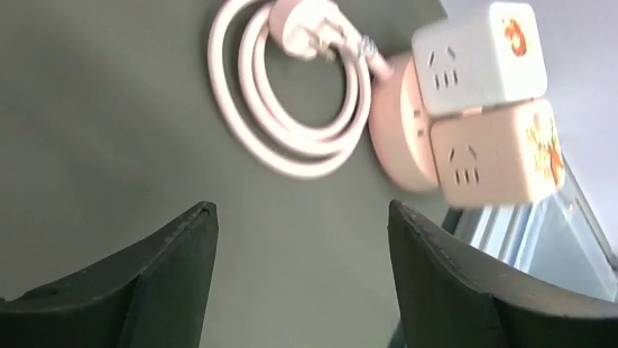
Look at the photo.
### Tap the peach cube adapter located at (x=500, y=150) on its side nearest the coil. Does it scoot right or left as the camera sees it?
right

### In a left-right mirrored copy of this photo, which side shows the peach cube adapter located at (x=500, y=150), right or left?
left

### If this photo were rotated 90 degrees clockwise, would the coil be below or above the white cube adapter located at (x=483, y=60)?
above

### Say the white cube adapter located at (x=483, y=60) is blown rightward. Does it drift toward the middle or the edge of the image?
the edge

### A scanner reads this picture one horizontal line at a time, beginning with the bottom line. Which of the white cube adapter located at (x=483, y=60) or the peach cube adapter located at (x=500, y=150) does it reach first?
the peach cube adapter

